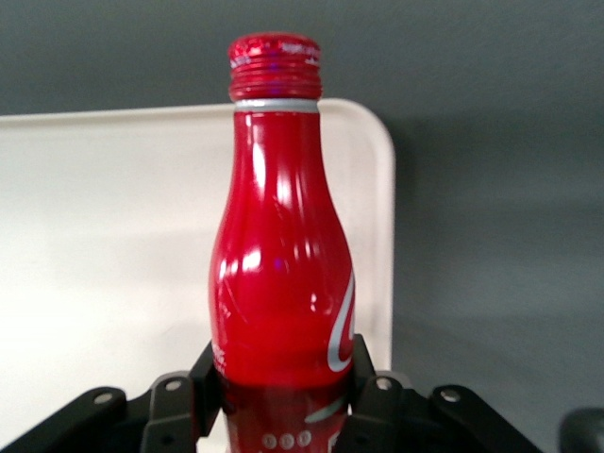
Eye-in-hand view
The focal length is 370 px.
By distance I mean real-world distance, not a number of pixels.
The straight-line distance between the spot at column 294, row 237 and the spot at column 234, row 400 is 5.9 centimetres.
Comparing the spot at column 166, row 109 with the spot at column 234, row 400, the nearer to the camera is the spot at column 234, row 400.
In this image, the depth of the spot at column 564, row 306 is roughly 20.3 centimetres.
The spot at column 381, row 293 is farther from the camera than the spot at column 294, row 237 by 11.5 centimetres.
The vector from the spot at column 381, row 293 to the spot at column 564, row 306 has a length of 10.2 centimetres.
When the spot at column 543, row 365 and the spot at column 396, row 419 are compared by distance to the camera, the closer is the spot at column 396, row 419.
The distance separating the spot at column 166, row 109 and the spot at column 543, row 365 is roughly 27.5 centimetres.
